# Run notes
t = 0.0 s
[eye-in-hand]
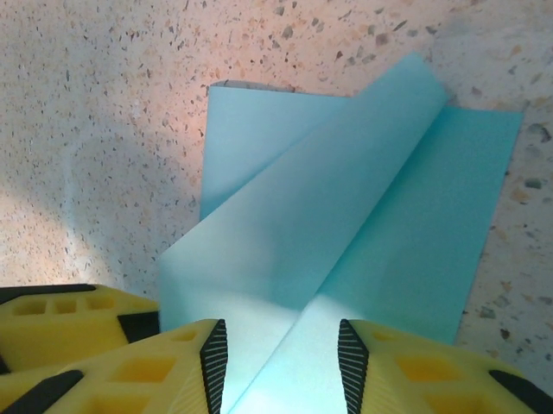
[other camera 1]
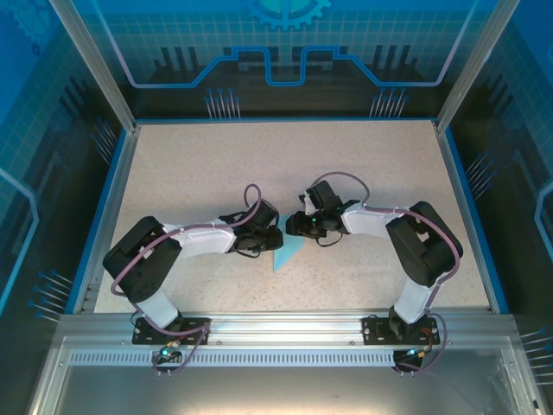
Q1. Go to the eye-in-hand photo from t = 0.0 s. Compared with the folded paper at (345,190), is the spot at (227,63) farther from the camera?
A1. yep

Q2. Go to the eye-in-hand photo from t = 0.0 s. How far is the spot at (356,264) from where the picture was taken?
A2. 0.097 m

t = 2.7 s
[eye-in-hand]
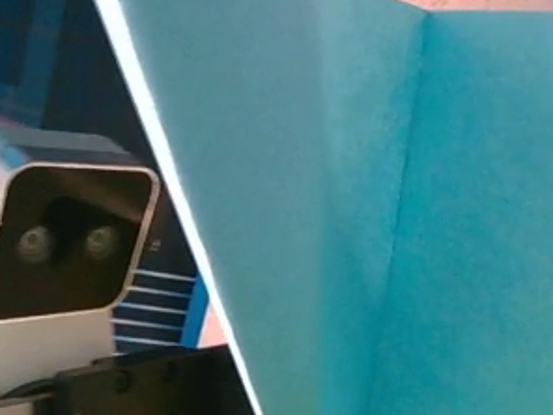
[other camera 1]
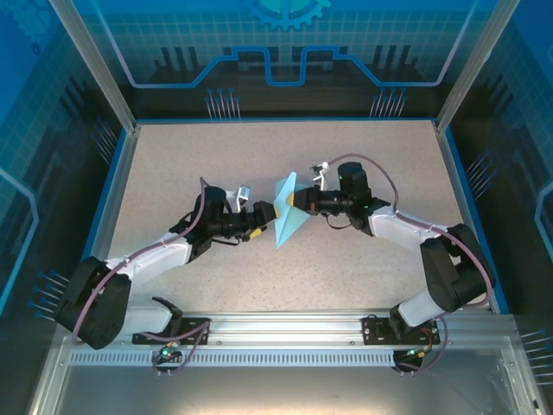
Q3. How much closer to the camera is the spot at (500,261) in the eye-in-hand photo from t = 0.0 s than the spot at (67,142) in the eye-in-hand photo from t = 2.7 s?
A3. 0.109 m

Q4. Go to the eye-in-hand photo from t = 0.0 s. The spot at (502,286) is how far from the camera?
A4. 0.077 m

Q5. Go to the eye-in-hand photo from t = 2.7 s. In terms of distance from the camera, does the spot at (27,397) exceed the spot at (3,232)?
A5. yep

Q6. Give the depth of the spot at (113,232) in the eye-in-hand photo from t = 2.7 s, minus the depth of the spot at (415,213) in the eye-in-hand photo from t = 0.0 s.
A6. 0.107 m

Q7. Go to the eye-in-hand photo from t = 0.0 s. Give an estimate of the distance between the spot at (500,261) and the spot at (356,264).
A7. 0.035 m

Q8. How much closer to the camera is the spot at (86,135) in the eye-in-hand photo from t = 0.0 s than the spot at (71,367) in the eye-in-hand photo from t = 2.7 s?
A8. 0.037 m

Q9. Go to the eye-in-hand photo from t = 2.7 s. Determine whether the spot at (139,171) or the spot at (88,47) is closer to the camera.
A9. the spot at (139,171)

